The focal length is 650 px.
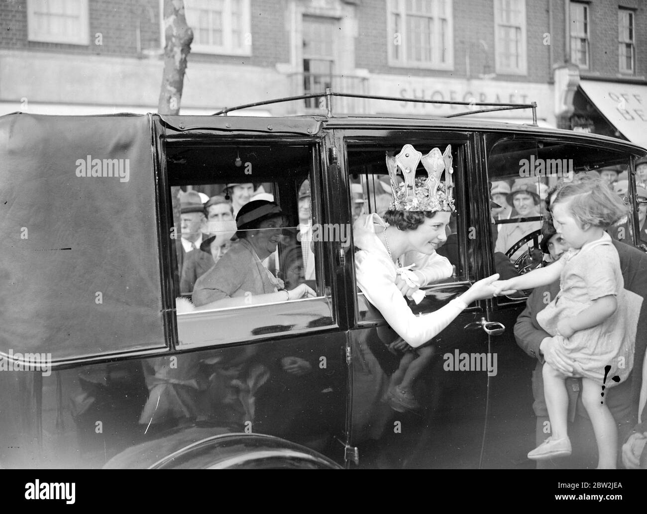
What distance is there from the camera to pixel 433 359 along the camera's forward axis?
278 cm

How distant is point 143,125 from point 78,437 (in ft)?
3.65

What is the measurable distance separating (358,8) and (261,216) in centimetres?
972

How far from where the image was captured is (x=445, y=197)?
2.88 metres

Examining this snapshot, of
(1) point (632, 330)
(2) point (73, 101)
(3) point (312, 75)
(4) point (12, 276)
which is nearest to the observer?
(4) point (12, 276)

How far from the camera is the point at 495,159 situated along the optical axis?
307 cm

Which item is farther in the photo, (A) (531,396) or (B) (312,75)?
(B) (312,75)

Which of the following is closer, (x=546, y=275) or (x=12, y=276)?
(x=12, y=276)

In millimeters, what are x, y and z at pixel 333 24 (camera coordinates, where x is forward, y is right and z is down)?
(12352, 185, -4441)

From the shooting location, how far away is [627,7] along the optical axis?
4.31 meters

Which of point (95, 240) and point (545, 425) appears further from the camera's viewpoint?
point (545, 425)

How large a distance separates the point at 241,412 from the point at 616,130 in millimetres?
8357

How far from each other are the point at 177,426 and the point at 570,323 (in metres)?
1.65

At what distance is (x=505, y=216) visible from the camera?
3275 mm

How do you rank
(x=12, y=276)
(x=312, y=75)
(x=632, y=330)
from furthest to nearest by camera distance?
(x=312, y=75) > (x=632, y=330) > (x=12, y=276)

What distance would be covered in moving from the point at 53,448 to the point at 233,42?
10.4m

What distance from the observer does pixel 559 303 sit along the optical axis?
2811mm

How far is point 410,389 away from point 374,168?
1196 mm

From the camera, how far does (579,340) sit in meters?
2.74

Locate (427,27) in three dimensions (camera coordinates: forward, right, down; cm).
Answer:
(1178, 190, -418)

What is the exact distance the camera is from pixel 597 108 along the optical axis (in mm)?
10281

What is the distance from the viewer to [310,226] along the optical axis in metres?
2.67

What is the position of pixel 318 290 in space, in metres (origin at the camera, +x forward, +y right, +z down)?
(2.70, -0.02, 0.14)
